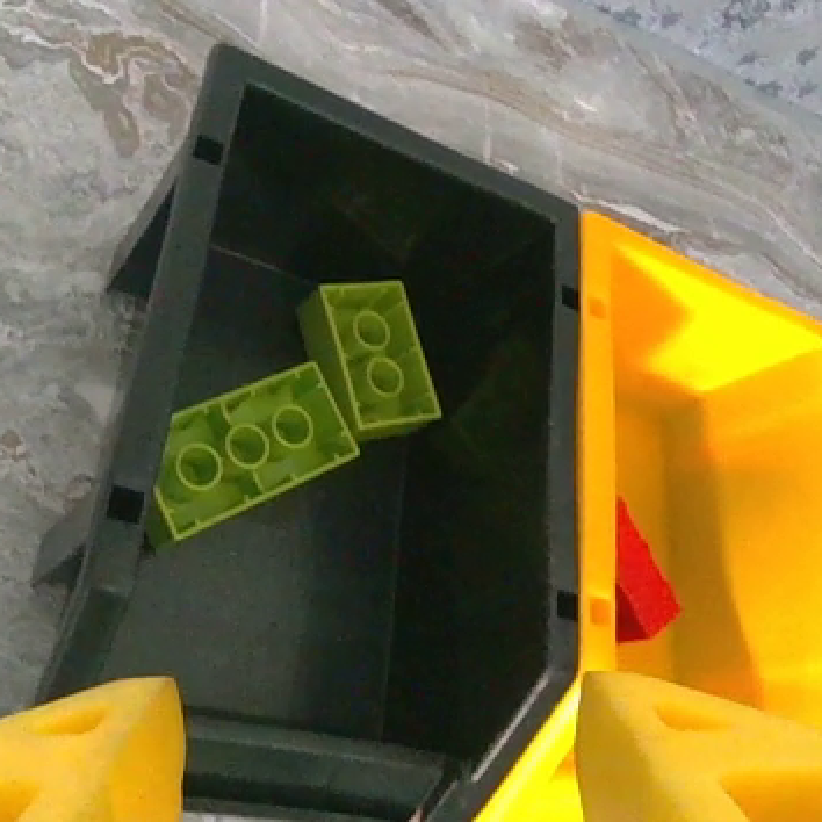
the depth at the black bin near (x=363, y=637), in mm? The range from the camera to the black bin near (x=363, y=637) is 280 mm.
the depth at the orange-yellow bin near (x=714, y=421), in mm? The range from the camera to the orange-yellow bin near (x=714, y=421) is 355 mm.
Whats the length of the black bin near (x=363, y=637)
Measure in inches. The estimated length of the black bin near (x=363, y=637) is 7.1 in.
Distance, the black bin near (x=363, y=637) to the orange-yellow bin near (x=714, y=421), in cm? In the real scene, the black bin near (x=363, y=637) and the orange-yellow bin near (x=714, y=421) are separated by 16.8 cm, point to point.
